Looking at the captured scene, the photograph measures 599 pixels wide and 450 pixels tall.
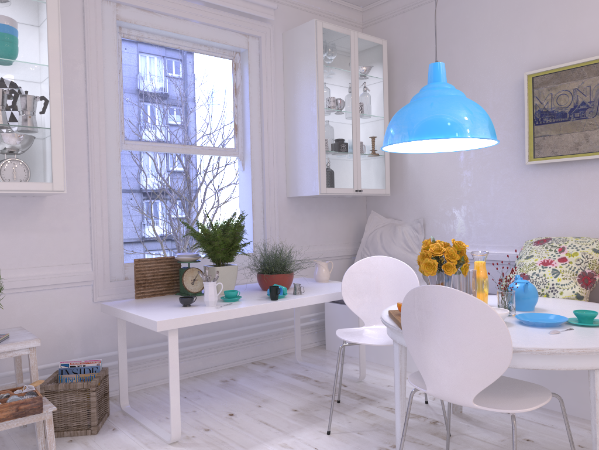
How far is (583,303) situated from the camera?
2.50 metres

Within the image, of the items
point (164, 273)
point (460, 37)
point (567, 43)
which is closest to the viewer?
point (164, 273)

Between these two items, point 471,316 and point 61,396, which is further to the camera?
point 61,396

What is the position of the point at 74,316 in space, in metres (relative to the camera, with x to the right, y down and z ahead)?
(-1.36, 0.55, 3.13)

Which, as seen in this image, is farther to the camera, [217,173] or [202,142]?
[217,173]

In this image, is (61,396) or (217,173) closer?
(61,396)

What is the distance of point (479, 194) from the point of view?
154 inches

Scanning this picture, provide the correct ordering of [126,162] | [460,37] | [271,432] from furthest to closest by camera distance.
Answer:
[126,162]
[460,37]
[271,432]

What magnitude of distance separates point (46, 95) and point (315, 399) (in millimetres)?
2227

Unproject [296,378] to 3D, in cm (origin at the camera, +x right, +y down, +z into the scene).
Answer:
(-2, 102, 346)

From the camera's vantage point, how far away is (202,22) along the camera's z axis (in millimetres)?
3704

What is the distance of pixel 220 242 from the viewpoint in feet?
10.1

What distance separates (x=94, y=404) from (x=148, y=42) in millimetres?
2366

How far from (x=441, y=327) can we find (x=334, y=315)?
7.79 ft

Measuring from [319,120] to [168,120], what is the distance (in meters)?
1.09

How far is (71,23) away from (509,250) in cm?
326

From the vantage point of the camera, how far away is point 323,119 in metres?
3.90

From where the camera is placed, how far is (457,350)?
1.72 m

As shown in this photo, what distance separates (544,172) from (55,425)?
334cm

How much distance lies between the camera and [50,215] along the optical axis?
120 inches

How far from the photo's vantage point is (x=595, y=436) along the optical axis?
5.74 ft

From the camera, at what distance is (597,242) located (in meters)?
3.12

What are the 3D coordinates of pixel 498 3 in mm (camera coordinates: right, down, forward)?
(1440, -1597, 3751)
